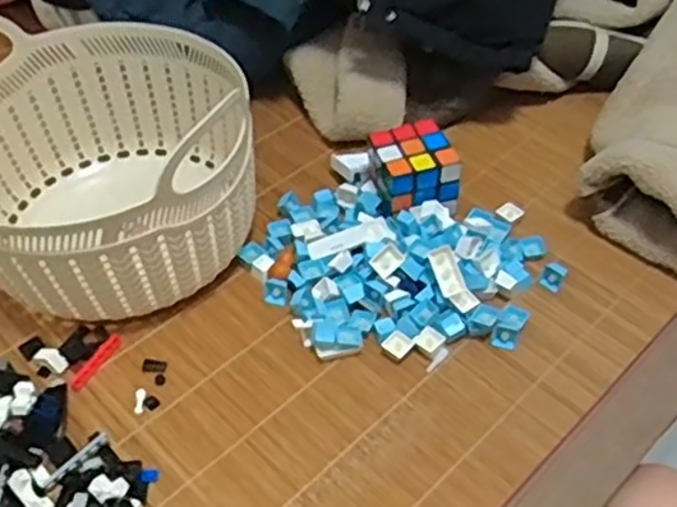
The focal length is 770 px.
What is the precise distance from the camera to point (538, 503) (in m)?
0.474

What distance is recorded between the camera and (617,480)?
0.486m

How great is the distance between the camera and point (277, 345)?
0.566 m

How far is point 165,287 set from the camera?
1.838 ft

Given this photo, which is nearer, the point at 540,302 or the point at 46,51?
the point at 540,302

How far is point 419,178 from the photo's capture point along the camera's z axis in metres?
0.614

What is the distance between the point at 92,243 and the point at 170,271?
0.063 meters

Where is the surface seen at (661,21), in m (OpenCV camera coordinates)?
(0.309, -0.222, 0.714)

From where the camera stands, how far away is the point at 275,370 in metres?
0.553

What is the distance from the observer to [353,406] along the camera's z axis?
1.738 feet

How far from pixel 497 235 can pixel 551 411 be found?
164 millimetres

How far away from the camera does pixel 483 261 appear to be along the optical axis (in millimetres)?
599

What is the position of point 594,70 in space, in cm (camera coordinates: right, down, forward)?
(25.2, -17.9, 73.8)

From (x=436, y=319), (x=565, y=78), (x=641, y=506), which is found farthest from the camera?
(x=565, y=78)

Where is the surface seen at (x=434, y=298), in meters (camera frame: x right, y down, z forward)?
(0.073, 0.034, 0.568)

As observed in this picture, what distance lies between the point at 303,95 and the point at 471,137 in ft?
0.545

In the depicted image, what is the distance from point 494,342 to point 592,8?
39.0cm

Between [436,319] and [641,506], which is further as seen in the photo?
[436,319]

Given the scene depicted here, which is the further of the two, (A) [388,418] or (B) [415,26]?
(B) [415,26]

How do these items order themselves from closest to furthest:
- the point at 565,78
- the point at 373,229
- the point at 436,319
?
1. the point at 436,319
2. the point at 373,229
3. the point at 565,78

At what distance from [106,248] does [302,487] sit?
0.197 meters

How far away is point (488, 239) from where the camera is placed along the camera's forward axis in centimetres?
61.6

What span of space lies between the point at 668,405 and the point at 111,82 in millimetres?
517
